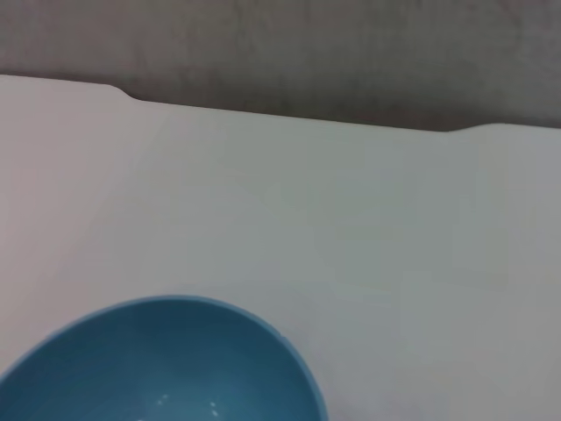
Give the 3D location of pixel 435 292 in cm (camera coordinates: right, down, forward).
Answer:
(9.8, 5.3, 35.0)

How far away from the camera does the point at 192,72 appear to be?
0.58 m

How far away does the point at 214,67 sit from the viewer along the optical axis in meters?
0.56

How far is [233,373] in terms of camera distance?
0.942 feet

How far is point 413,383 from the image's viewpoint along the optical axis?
0.30 metres

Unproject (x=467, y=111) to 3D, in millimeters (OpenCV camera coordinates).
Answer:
(171, -94, 504)

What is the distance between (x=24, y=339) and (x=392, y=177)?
30.0 centimetres

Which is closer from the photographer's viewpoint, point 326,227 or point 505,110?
point 326,227

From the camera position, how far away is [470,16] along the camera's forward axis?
44.7 centimetres

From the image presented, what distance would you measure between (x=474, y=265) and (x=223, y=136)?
0.890ft

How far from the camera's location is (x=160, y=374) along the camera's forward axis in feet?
0.95

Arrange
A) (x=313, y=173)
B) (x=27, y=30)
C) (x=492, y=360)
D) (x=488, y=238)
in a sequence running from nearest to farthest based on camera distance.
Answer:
(x=492, y=360) → (x=488, y=238) → (x=313, y=173) → (x=27, y=30)

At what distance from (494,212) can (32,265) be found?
0.35 m

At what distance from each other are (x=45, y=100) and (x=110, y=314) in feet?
1.40

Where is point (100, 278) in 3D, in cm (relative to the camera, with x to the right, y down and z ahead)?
(-13.4, 4.8, 38.3)

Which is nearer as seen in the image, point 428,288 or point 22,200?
point 428,288

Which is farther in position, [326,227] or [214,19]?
[214,19]

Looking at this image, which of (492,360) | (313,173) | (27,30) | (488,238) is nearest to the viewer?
(492,360)

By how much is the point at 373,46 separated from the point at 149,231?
26.1 centimetres

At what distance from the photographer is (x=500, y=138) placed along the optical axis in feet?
1.59

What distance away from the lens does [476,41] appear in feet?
1.51

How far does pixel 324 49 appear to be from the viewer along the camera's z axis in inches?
19.97

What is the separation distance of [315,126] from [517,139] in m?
0.18
